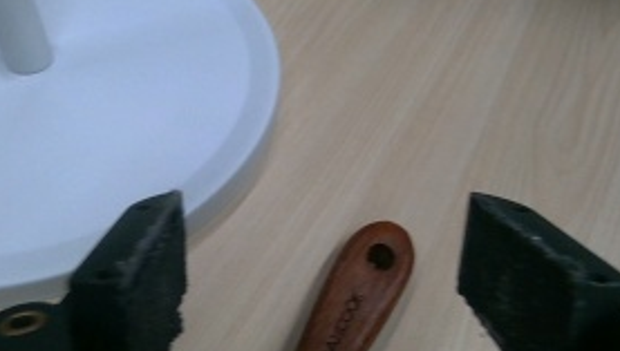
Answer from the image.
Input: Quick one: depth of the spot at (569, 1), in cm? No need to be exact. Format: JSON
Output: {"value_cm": 29}
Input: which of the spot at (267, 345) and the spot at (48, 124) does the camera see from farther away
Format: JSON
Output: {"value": "spot at (48, 124)"}
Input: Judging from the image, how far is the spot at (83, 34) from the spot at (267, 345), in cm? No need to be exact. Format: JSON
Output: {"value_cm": 16}
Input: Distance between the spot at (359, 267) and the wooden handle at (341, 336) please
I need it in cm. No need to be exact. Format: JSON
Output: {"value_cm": 2}
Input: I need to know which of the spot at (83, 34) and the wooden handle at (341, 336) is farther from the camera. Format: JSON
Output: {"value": "spot at (83, 34)"}
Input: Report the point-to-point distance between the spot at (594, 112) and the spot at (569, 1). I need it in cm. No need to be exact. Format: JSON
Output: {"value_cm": 9}
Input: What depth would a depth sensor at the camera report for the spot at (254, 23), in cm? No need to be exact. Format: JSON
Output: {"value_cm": 23}
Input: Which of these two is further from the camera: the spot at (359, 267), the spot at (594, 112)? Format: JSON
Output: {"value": "spot at (594, 112)"}
